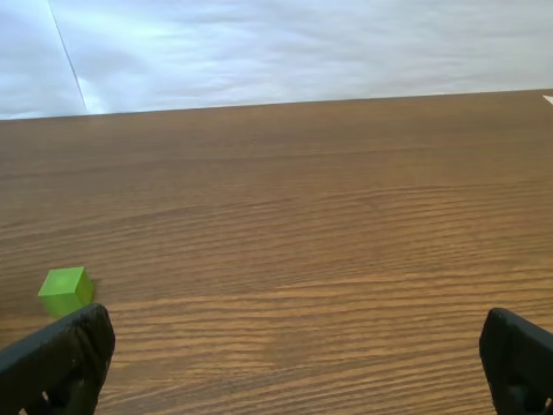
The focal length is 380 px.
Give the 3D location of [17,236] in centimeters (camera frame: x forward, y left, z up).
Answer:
(37.8, 25.2, -2.9)

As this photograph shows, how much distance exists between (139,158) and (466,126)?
17.87 inches

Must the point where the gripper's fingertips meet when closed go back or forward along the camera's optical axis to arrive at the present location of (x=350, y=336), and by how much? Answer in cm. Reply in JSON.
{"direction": "forward", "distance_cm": 17.4}

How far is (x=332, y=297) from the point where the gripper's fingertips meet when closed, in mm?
211

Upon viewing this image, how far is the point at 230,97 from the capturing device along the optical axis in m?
0.601

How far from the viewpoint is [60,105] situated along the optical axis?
1.936 feet

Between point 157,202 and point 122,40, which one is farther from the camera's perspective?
point 122,40

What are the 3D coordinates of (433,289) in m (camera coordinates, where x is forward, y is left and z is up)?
(0.302, -0.129, -0.068)

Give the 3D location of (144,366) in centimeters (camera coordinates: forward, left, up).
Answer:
(26.2, 9.0, -10.9)

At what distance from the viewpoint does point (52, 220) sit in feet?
1.303

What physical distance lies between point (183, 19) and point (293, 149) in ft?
0.783

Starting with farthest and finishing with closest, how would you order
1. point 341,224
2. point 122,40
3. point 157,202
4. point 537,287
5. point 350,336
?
point 122,40 > point 157,202 > point 341,224 > point 537,287 > point 350,336

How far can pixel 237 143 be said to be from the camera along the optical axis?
1.678ft

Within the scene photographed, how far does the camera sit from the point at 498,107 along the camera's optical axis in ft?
1.908

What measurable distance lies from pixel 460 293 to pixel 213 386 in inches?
8.01

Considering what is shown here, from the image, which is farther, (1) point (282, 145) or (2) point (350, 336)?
(1) point (282, 145)

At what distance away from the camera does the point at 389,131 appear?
1.716 ft

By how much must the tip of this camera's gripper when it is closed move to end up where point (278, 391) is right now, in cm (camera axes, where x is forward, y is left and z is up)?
(14.4, 0.4, -8.8)

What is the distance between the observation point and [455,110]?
57.7cm

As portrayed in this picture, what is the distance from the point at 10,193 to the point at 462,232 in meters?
0.489

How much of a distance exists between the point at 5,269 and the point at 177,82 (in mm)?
352

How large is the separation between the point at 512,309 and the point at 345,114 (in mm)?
370

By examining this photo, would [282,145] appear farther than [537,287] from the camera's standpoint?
Yes

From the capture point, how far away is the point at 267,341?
272 mm

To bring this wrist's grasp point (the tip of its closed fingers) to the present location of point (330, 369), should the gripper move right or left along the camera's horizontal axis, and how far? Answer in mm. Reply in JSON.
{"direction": "right", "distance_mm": 32}

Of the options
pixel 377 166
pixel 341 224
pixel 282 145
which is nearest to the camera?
pixel 341 224

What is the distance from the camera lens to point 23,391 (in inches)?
2.79
